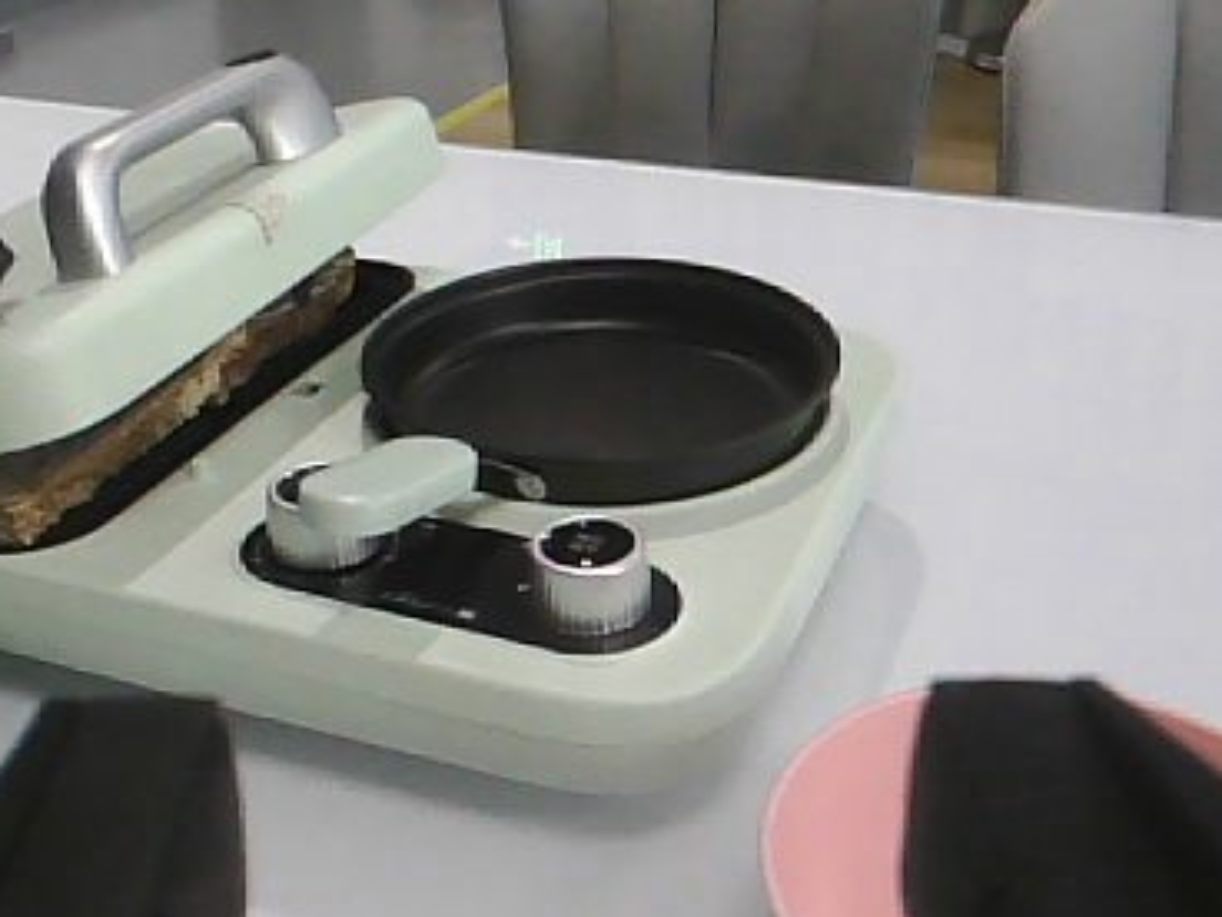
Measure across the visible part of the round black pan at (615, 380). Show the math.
Physical size ~ 15.6 cm
Opposite edges: (363, 382), (831, 382)
Size in the image = 831 - 363 = 468 px
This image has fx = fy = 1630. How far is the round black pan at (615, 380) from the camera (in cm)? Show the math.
Depth = focal length * physical size / size in the image = 1630 * 15.6 / 468 = 54.3 cm
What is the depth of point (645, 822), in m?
0.46
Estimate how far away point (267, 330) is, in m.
0.60
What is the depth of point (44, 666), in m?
0.53
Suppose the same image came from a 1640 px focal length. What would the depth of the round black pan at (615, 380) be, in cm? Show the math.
Depth = focal length * physical size / size in the image = 1640 * 15.6 / 468 = 54.7 cm
